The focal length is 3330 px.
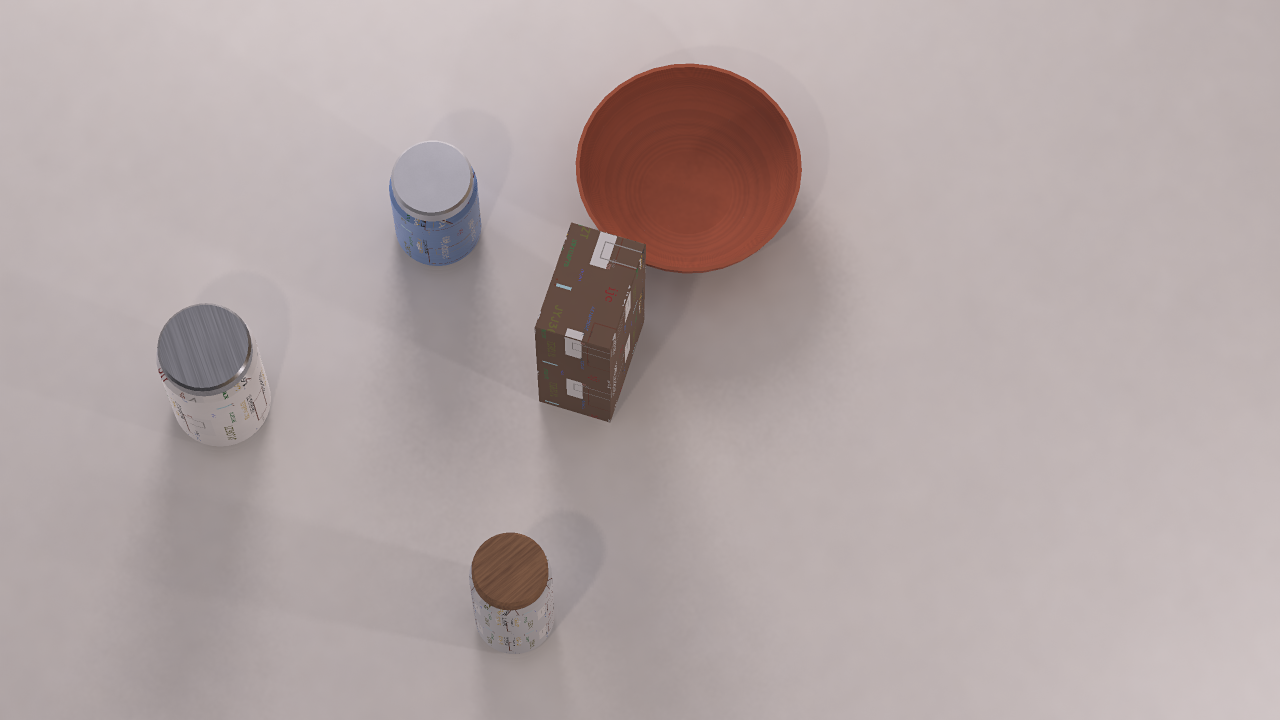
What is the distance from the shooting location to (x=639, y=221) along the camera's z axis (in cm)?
262.7

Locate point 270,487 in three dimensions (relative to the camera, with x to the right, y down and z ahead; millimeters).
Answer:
(-283, 98, 2556)

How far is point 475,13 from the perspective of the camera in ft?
8.840

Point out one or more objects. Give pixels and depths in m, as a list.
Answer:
- bowl [689,166]: 2.645 m

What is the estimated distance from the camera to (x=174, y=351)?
2.458 meters

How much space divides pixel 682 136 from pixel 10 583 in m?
0.631

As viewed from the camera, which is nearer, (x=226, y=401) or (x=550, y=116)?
(x=226, y=401)

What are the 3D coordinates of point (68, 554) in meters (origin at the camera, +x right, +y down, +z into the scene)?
(-0.435, 0.148, 2.536)

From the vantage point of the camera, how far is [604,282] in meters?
2.440

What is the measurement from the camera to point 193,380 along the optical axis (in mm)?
2451

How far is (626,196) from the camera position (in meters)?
2.634

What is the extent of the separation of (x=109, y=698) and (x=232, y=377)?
0.264 metres

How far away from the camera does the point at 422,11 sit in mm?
2695

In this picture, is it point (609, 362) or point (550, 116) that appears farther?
point (550, 116)

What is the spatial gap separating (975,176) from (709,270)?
0.794ft

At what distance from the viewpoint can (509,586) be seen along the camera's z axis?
2.394 m

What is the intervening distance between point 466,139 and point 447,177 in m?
0.130
